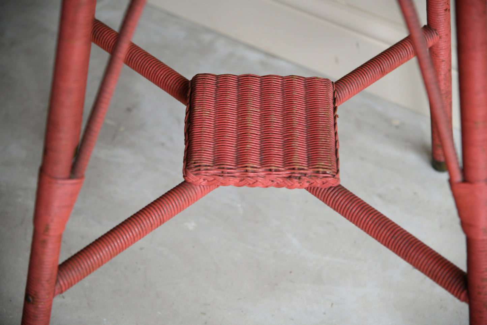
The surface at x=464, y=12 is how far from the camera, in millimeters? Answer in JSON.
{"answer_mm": 638}
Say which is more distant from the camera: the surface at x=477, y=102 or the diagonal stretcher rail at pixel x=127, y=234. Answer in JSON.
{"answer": "diagonal stretcher rail at pixel x=127, y=234"}
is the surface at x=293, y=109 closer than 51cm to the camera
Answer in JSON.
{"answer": false}
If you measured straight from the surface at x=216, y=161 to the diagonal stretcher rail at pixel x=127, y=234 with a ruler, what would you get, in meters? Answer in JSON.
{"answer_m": 0.134}
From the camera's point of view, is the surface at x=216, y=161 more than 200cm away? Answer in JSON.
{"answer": false}
